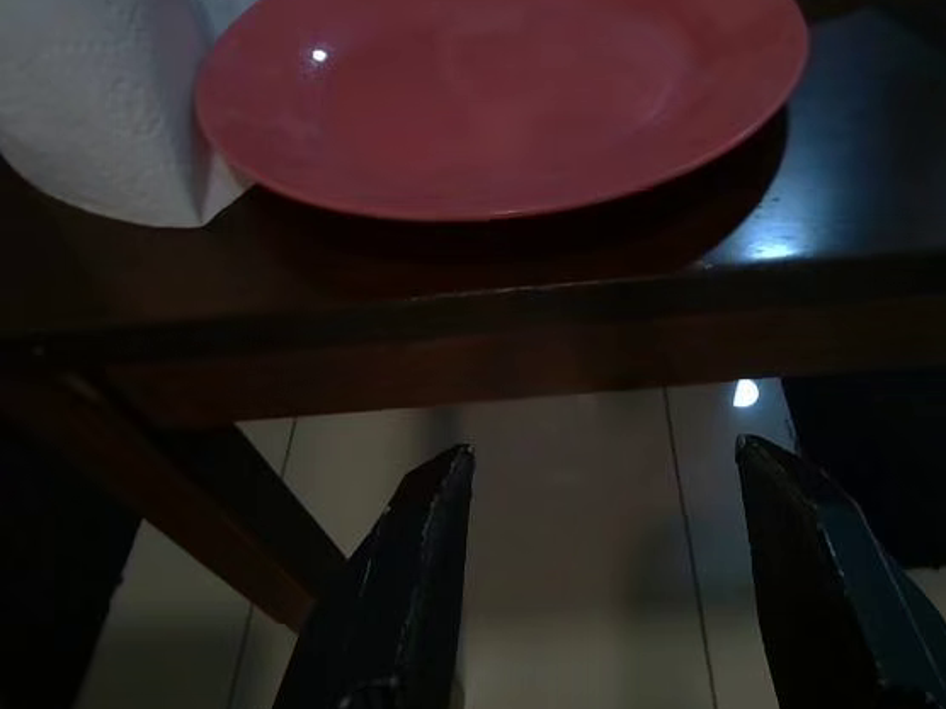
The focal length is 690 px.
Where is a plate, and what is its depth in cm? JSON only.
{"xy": [402, 94], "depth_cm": 26.8}
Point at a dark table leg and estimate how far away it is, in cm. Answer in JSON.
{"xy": [201, 485], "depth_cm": 29.5}
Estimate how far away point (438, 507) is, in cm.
8.8
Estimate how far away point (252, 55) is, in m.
0.255
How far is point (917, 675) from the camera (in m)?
0.064
